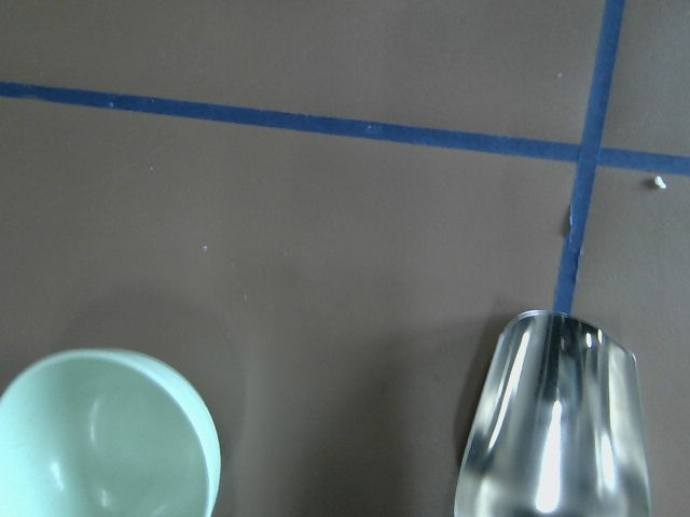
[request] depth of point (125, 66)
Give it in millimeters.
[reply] 312
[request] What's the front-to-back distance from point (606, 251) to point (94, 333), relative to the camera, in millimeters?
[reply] 46
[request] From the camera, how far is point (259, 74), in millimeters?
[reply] 300
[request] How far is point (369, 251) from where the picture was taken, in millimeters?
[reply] 298
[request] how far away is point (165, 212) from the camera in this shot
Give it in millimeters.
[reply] 314
